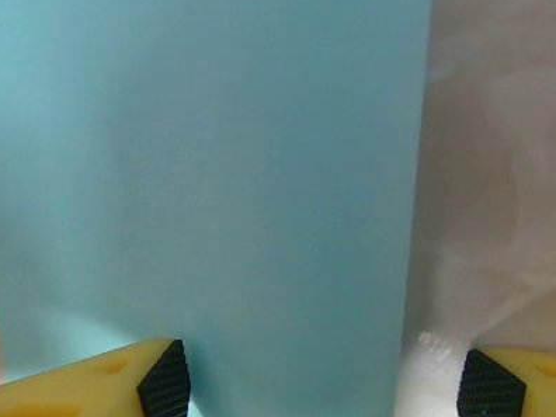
fingertips → the teal paper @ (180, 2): 6 cm
